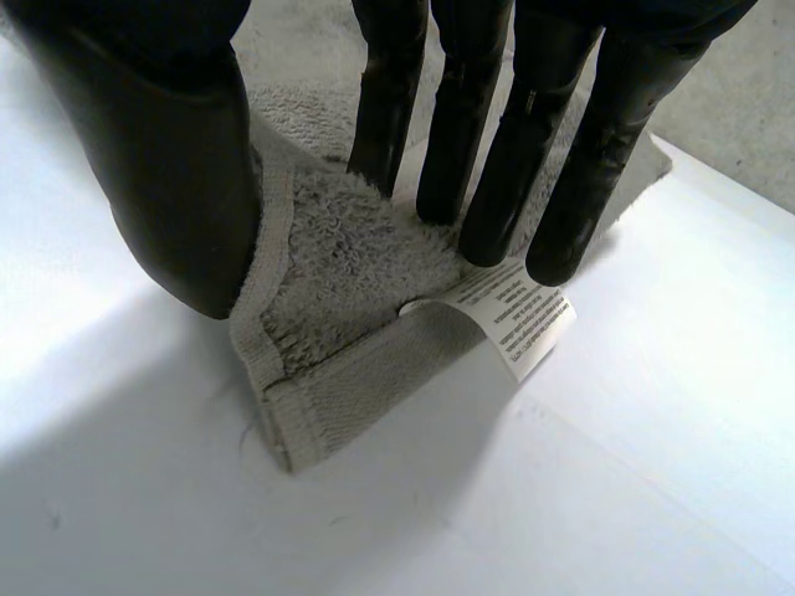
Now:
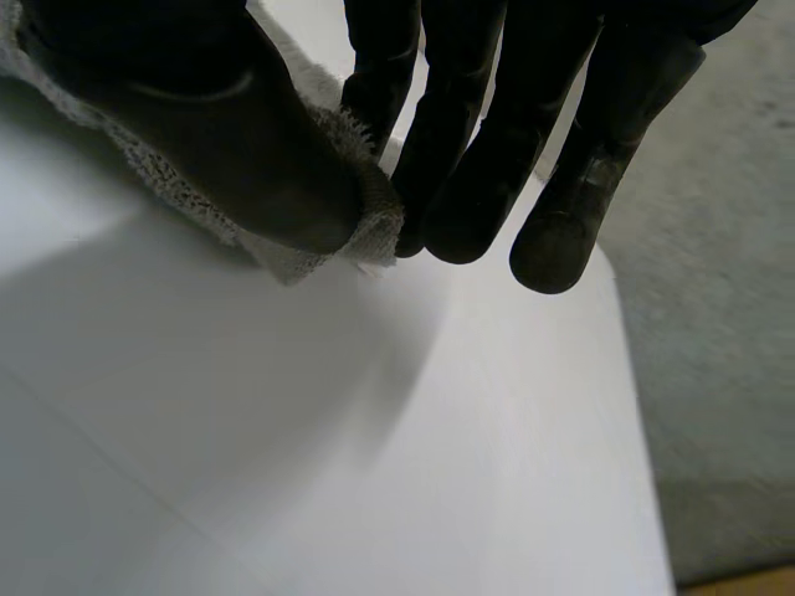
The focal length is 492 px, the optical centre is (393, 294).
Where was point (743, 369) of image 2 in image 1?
out of view
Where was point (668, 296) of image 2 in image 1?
out of view
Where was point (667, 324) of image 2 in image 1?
out of view
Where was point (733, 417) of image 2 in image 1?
out of view
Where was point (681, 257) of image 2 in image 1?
out of view
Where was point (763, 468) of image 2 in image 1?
out of view
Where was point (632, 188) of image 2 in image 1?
out of view
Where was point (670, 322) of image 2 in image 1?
out of view
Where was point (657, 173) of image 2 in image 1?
out of view
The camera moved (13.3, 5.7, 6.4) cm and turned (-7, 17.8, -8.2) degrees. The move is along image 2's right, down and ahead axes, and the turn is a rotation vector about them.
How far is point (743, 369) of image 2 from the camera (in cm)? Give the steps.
In image 1: out of view, so can't triangulate
Depth by eye ~ 61.1 cm
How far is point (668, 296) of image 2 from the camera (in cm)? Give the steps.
In image 1: out of view, so can't triangulate
Depth by eye ~ 59.7 cm
